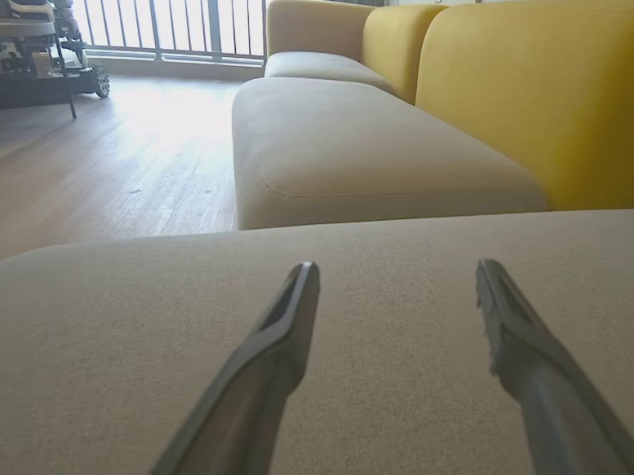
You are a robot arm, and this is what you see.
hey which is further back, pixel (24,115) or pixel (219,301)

Pixel (24,115), I'd say.

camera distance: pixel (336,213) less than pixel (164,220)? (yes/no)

yes

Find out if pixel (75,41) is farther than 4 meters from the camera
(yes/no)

no

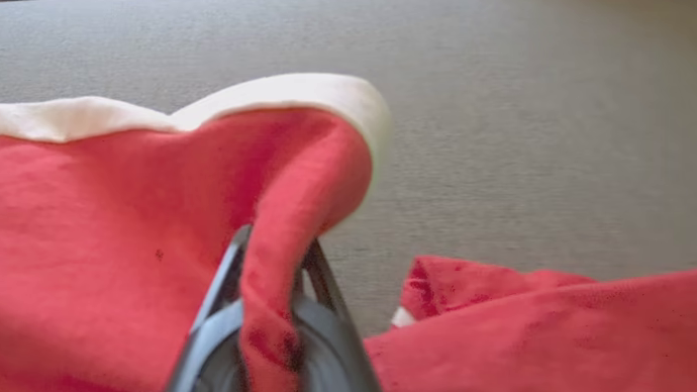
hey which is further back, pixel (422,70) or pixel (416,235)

Pixel (422,70), I'd say.

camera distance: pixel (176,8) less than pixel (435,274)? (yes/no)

no

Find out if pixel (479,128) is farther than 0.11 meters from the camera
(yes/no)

yes

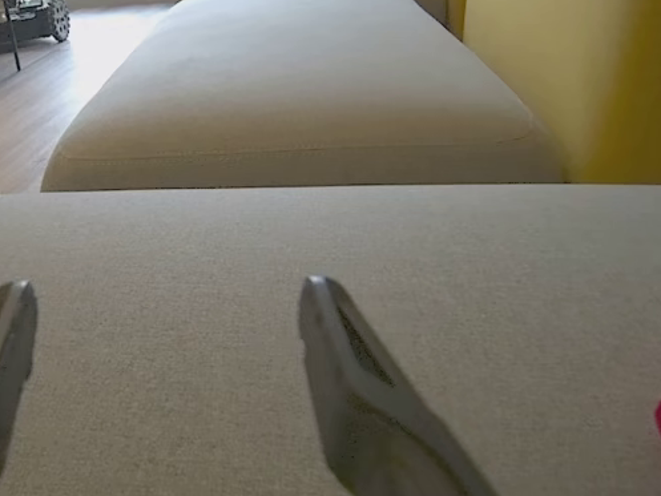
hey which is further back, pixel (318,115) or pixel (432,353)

Pixel (318,115), I'd say.

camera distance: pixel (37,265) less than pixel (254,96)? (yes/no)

yes

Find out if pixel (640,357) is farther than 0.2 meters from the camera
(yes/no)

yes

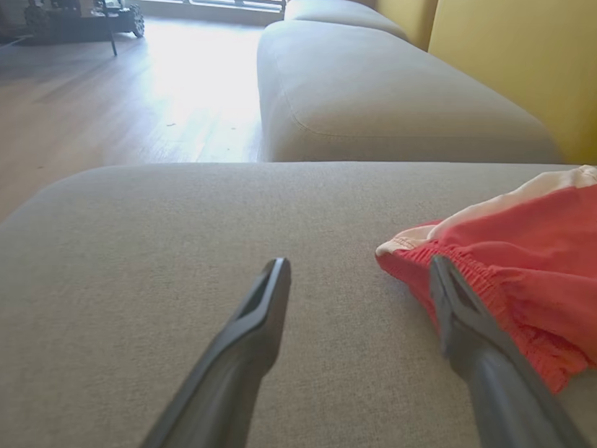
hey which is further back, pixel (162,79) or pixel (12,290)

Pixel (162,79), I'd say.

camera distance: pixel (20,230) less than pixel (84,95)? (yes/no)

yes

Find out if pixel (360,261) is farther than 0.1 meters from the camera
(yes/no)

yes

